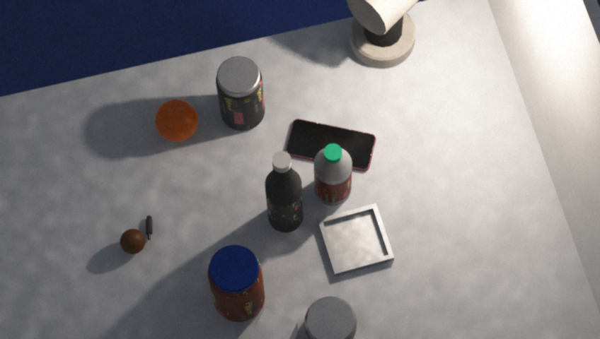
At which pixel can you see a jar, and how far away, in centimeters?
(240, 93), 235.2 centimeters

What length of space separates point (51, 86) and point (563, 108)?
908 mm

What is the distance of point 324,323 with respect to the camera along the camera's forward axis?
2.292 metres

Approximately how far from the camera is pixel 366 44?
8.222 feet

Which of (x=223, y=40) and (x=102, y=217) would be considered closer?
(x=102, y=217)

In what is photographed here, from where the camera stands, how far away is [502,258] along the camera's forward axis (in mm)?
2370

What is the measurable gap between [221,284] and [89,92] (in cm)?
51.3

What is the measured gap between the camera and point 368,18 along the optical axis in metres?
2.401

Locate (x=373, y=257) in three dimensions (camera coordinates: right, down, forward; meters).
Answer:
(0.123, 0.148, 2.372)

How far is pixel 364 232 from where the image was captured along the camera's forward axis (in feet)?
7.846

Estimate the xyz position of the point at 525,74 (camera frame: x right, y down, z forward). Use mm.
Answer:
(390, -165, 2439)

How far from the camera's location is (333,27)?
256.1cm

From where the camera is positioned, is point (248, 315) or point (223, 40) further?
point (223, 40)

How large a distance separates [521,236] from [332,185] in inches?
13.18

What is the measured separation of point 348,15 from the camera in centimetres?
329.2

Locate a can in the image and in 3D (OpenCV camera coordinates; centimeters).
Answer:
[330,319], at (5.0, 24.5, 229.4)

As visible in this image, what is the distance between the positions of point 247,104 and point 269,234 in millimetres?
225

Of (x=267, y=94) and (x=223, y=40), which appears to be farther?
(x=223, y=40)

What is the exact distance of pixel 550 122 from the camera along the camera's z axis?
92.49 inches
